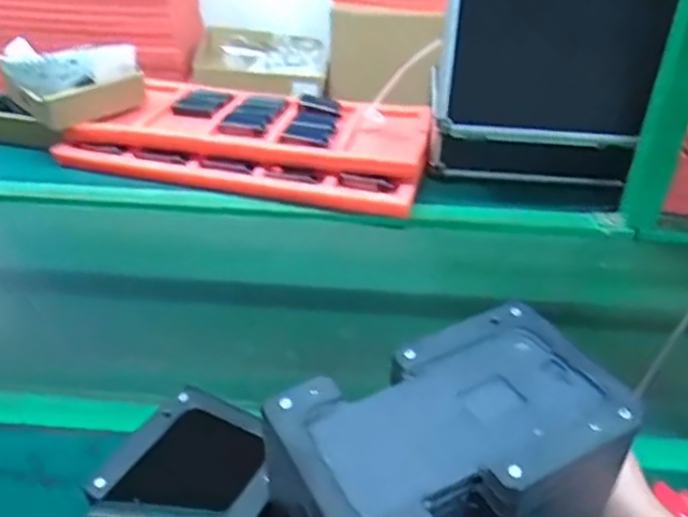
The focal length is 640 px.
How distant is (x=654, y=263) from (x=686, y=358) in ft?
0.605

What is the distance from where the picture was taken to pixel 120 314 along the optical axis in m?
0.706

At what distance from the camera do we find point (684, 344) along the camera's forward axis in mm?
684

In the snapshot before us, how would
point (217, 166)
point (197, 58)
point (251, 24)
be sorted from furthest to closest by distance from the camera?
point (251, 24) > point (197, 58) > point (217, 166)

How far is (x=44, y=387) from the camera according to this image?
62.4 cm

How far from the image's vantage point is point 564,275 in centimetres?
81.0

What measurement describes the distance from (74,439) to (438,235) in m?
0.504

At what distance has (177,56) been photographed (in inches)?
74.01

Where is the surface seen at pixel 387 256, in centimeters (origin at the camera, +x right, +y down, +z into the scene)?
(5.6, -0.2, 82.3)

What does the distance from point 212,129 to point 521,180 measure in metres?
0.472

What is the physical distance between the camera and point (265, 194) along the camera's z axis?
3.056 feet

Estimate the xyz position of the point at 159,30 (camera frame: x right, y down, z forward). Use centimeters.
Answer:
(-54.0, -66.6, 186.3)

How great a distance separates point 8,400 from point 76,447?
0.096 meters

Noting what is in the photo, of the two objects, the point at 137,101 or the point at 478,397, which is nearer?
the point at 478,397

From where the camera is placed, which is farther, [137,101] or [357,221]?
[137,101]

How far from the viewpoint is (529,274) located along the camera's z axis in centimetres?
81.9

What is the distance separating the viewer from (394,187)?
2.932 feet

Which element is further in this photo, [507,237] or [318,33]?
[318,33]

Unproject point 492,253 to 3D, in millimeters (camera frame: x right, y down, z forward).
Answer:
(194, -6, 832)

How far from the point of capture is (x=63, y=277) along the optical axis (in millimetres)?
779

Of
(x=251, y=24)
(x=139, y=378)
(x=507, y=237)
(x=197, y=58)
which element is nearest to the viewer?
(x=139, y=378)

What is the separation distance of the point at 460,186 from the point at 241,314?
0.415 metres

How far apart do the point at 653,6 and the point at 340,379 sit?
518 mm
